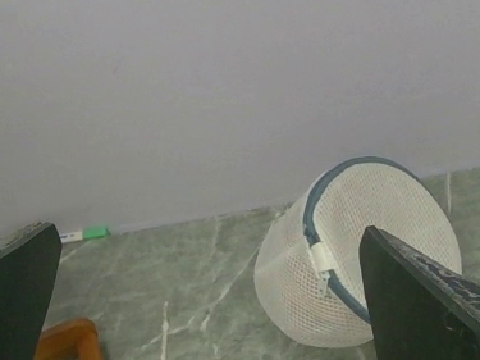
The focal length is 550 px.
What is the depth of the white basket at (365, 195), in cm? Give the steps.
Physical span ≈ 18.8 cm
Edge pixels: (269, 314), (429, 195)
Span in the image = √((429 - 269)² + (314 - 195)²) = 199 px
Distance = focal length × physical span / span in the image = 550 × 18.8 / 199 = 52.0 cm
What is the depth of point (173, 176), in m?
0.656
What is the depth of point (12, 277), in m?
0.119
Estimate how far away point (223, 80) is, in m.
0.584
